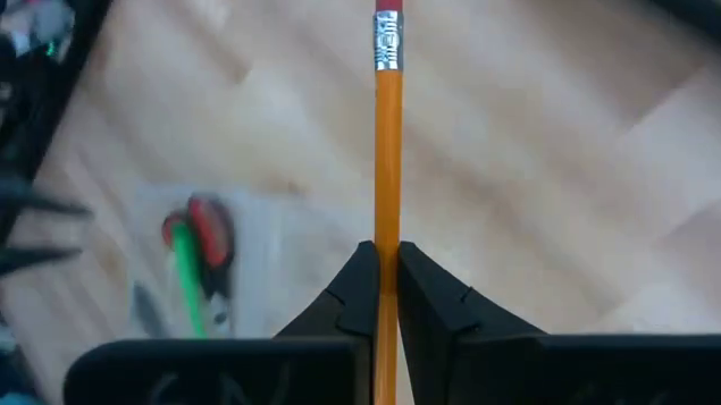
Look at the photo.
The point at (571, 159) is at a depth of 218 mm.
The camera sees the point at (300, 101) at a depth of 296 mm.
Of the orange pencil at pixel (387, 145) and the point at (329, 146), the one with the larger depth is the point at (329, 146).
Between the point at (174, 36) and the point at (294, 44), the one lying at greater depth is the point at (174, 36).
The 3D distance between the point at (294, 44) and the orange pencil at pixel (387, 145) comes to 233 mm.
Measured from the camera, the point at (215, 205) sits behind the point at (639, 100) by 139 mm.
